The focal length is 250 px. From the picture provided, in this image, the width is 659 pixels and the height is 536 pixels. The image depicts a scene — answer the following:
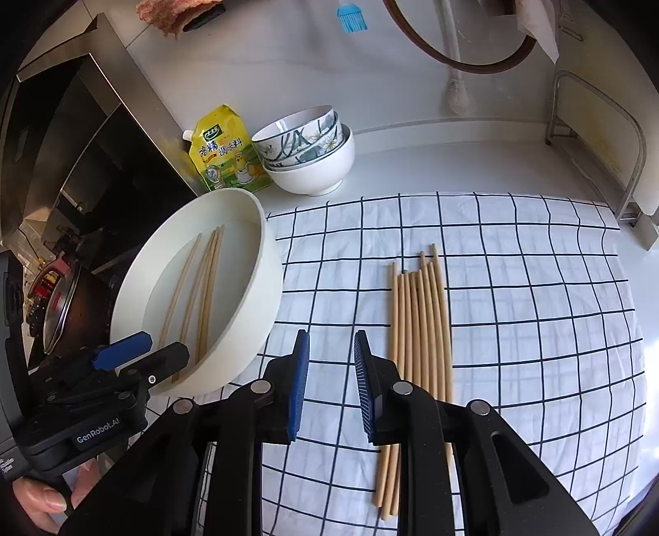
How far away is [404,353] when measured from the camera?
0.704 ft

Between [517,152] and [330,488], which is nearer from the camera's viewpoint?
[330,488]

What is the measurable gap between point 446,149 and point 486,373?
34.9 centimetres

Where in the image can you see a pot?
(61, 313)

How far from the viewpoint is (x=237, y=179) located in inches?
16.37

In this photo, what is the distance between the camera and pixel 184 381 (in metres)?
0.178

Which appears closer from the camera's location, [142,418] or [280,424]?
[280,424]

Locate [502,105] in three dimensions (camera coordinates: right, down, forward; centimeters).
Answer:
(29.0, -29.7, 27.5)

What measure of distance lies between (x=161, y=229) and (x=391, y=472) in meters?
0.451

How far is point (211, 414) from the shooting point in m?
0.068

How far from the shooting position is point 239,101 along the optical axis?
1.056 feet

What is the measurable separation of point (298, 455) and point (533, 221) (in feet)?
1.162

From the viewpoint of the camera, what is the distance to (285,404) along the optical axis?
0.073 meters

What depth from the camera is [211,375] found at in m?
0.202

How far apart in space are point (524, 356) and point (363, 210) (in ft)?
0.806

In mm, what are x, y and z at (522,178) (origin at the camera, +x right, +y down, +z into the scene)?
(287, -153, 275)

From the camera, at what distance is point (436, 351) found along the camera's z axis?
206 millimetres
